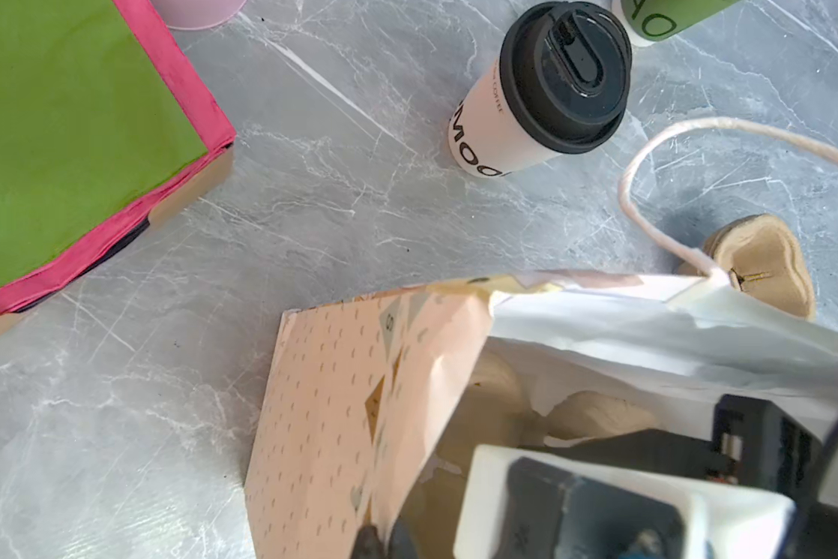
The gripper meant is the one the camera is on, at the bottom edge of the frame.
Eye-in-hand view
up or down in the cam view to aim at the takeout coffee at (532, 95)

up

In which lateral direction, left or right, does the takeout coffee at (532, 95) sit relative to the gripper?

right

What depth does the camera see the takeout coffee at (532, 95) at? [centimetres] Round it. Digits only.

30

